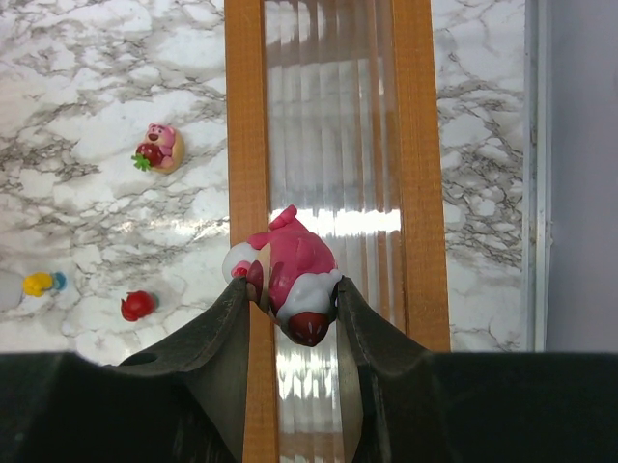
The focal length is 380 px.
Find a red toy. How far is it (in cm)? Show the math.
Location: (140, 304)
Edge pixels: (132, 292), (144, 315)
Size in pixels = √((144 - 132)² + (315 - 292)²) = 26 px
Actual size ≈ 3.2 cm
Distance = focal length × actual size / size in pixels = 380 × 3.2 / 26 = 46.8 cm
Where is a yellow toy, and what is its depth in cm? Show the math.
Location: (37, 284)
Edge pixels: (23, 284), (66, 284)
Size in pixels = 66 - 23 = 43 px
Actual size ≈ 5.7 cm
Distance = focal length × actual size / size in pixels = 380 × 5.7 / 43 = 50.4 cm
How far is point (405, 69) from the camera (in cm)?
18.5
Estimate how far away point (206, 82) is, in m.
0.510
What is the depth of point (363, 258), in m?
0.193
